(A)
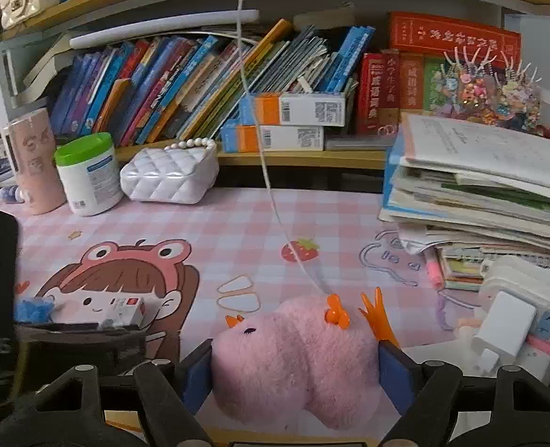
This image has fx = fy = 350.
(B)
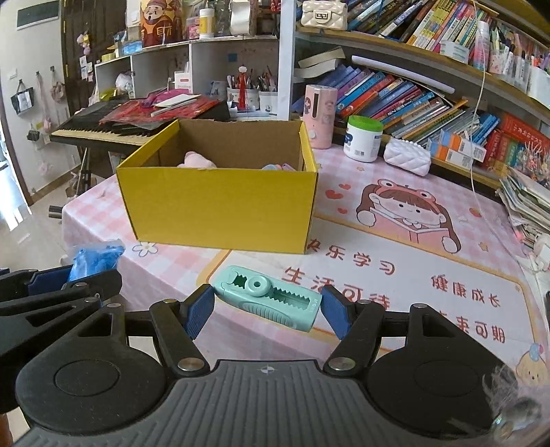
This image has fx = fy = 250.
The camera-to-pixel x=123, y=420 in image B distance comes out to 34mm.
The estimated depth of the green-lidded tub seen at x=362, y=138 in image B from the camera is 558mm.
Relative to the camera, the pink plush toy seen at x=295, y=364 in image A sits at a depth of 115mm.
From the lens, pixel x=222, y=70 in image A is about 518mm away.
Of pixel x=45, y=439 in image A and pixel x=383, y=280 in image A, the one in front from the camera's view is pixel x=45, y=439 in image A.
